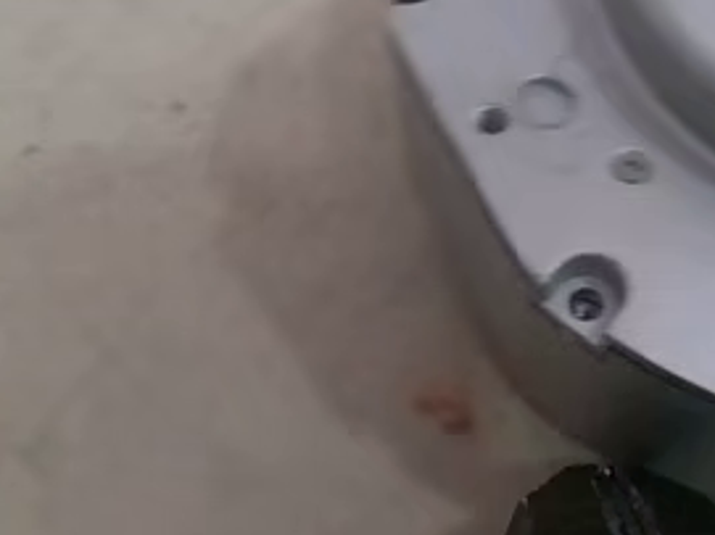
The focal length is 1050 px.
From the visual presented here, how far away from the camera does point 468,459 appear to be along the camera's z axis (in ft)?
0.34

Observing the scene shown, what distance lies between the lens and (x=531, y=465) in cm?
10.4

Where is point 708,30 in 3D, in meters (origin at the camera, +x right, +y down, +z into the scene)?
(0.027, -0.019, 0.081)

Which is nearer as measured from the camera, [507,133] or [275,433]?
[507,133]

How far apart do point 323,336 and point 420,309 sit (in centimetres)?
1.1

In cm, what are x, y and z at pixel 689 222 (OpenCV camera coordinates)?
(2.6, -0.4, 8.0)

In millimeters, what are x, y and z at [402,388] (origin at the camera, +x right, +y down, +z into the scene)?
(5, 13, 108)

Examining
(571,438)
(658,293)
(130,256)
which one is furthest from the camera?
(130,256)

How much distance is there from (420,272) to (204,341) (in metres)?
0.02

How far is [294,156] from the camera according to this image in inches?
5.00

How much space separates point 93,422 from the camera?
0.363 feet

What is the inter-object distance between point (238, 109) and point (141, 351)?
3.4 cm

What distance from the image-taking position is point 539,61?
0.290 feet

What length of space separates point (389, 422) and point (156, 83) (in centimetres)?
5.6

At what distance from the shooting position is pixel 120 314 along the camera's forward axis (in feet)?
0.39

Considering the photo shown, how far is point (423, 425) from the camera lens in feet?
0.35

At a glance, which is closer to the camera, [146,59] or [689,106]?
[689,106]

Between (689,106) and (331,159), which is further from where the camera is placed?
(331,159)

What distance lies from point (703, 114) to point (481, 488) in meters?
0.04

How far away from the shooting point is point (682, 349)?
0.07 meters

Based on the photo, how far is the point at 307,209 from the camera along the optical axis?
0.12 m

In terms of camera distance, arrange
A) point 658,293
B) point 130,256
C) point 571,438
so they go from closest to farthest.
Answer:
point 658,293 < point 571,438 < point 130,256
